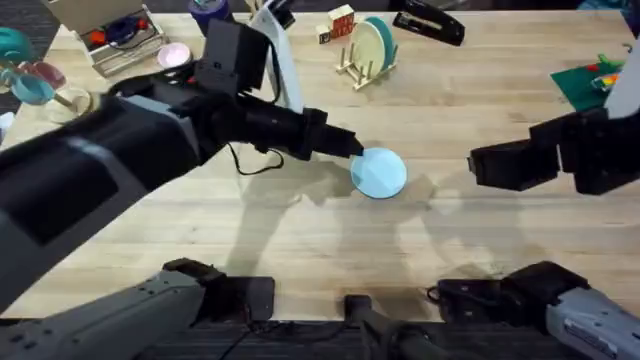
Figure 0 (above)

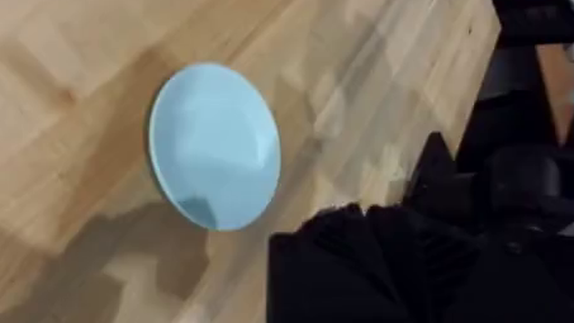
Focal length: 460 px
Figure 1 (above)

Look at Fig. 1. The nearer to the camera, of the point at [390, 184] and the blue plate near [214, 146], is the blue plate near [214, 146].
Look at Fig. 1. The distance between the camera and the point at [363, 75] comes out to 19 inches.
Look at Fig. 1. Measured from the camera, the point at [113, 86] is 10 inches away.
